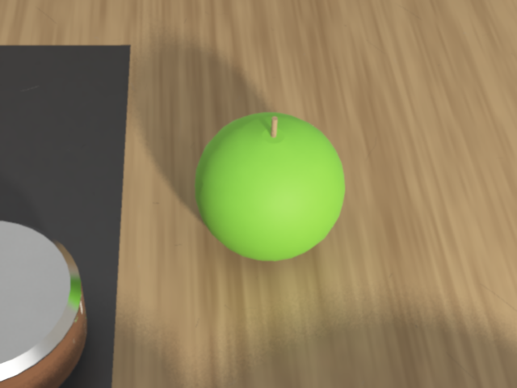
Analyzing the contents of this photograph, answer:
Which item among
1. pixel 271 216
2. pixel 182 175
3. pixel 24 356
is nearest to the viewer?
pixel 24 356

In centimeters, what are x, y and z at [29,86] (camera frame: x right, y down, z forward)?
(-12.8, -6.0, 51.8)

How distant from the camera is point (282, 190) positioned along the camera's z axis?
39.5 centimetres

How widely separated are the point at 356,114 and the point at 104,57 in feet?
0.491

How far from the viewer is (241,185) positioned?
0.397 meters

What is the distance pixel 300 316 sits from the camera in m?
0.418

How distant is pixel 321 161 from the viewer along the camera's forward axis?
1.332 feet

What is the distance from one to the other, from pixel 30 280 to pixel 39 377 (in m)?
0.040

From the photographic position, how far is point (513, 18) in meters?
0.583

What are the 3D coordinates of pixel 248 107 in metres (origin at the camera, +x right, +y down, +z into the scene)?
(-0.006, -0.048, 0.514)

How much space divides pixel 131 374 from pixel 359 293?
0.364ft

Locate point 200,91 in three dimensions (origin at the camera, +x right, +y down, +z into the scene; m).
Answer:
(-0.032, -0.057, 0.522)

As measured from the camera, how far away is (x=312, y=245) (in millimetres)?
418

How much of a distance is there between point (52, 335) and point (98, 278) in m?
0.065

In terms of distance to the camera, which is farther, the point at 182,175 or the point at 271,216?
the point at 182,175

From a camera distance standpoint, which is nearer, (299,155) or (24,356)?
(24,356)

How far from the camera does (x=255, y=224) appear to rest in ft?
1.311

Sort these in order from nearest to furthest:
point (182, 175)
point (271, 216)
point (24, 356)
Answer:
point (24, 356), point (271, 216), point (182, 175)

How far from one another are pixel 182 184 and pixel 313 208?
0.309 feet

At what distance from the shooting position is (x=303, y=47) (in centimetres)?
55.3

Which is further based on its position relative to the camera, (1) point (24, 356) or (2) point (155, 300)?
(2) point (155, 300)

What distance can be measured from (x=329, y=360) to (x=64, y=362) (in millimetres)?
113

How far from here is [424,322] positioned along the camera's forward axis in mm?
419
